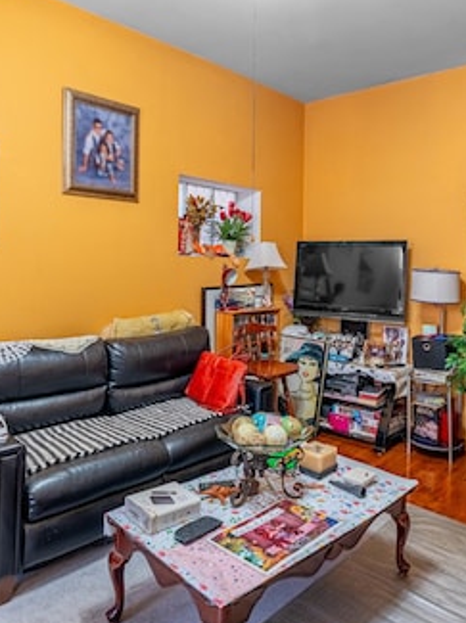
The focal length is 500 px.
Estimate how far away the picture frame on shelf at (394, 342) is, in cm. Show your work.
Endpoints: (395, 324), (395, 364)
Physical span ≈ 32.0 cm
Apparent span = 364 − 324 = 40 px
Distance from the camera = focal length × physical span ÷ apparent span = 500 × 32.0 ÷ 40 = 400.0 cm
